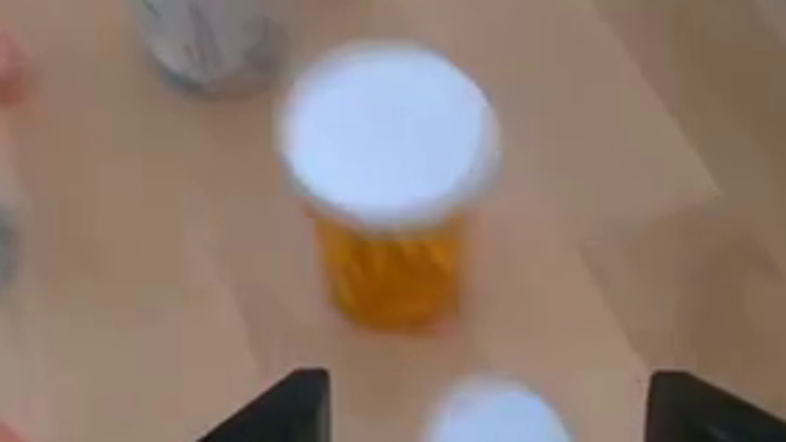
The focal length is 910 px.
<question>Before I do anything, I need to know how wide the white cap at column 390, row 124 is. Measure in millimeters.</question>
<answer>The white cap at column 390, row 124: about 46 millimeters.</answer>
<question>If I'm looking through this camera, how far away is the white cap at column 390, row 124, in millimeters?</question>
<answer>Close to 195 millimeters.</answer>
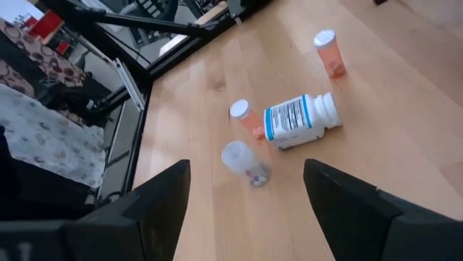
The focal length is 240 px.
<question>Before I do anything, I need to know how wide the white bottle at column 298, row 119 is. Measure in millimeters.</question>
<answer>The white bottle at column 298, row 119: about 52 millimeters.</answer>
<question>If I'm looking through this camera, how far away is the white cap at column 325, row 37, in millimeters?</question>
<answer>Close to 275 millimeters.</answer>
